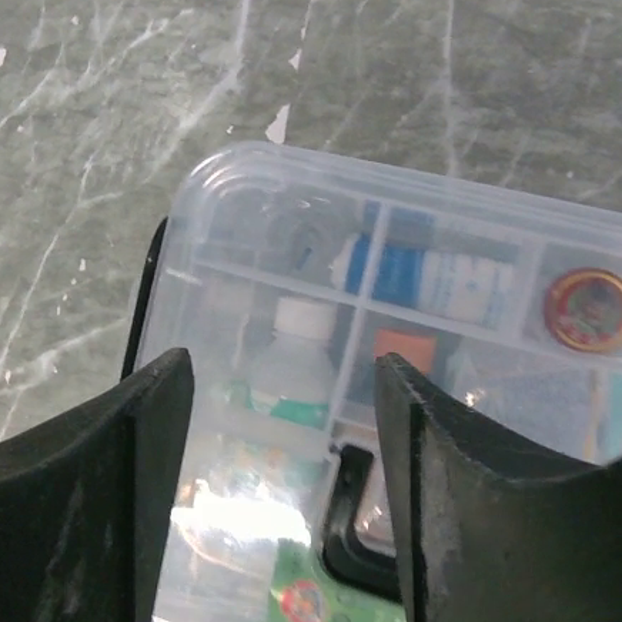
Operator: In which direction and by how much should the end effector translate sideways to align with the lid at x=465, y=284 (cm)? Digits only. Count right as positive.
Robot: 5.0
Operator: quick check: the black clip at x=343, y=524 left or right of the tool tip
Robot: right
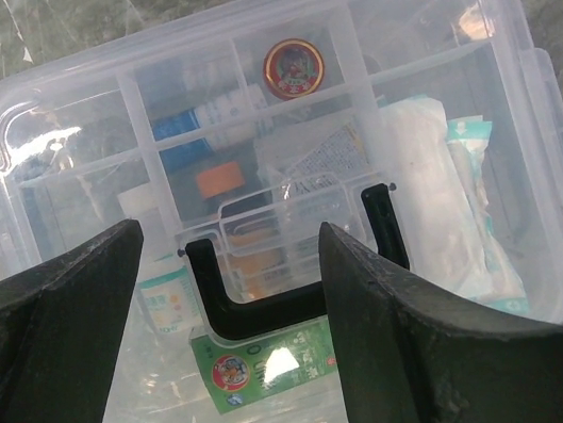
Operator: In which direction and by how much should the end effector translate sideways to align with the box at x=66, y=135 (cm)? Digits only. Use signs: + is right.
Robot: -7.0
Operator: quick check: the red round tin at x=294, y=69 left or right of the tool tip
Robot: right
